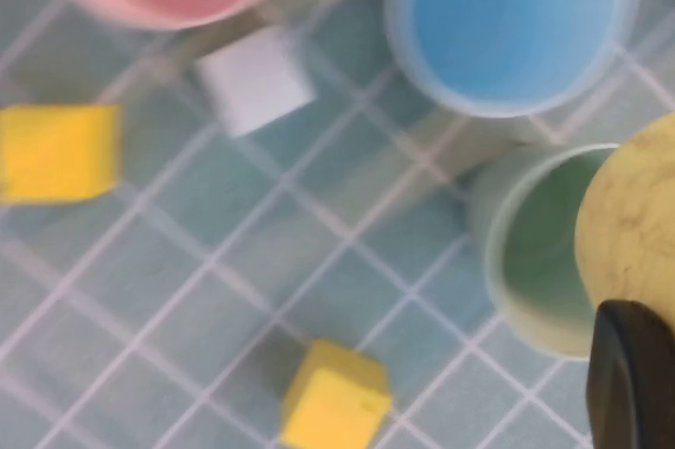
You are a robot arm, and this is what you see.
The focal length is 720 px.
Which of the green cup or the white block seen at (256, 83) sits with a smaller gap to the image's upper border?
The white block.
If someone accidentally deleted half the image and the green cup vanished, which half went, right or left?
Right.
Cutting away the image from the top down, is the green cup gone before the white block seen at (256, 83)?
No.
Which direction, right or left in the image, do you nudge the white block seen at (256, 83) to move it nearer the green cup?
Right.
